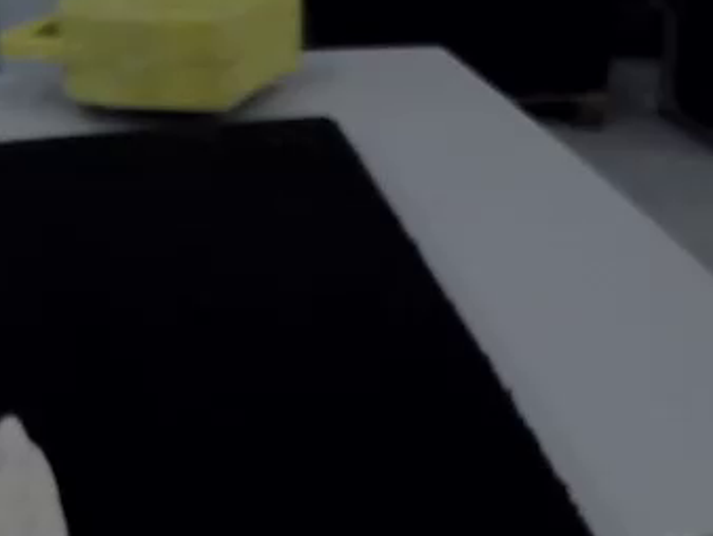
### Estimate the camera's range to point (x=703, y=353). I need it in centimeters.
Roughly 60 cm.

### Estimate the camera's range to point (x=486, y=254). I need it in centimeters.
Roughly 71 cm.

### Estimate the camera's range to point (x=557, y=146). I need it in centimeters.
Roughly 91 cm.

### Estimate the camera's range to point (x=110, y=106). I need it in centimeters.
Roughly 94 cm.

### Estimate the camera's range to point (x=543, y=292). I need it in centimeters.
Roughly 66 cm.

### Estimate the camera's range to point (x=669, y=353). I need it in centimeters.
Roughly 60 cm.

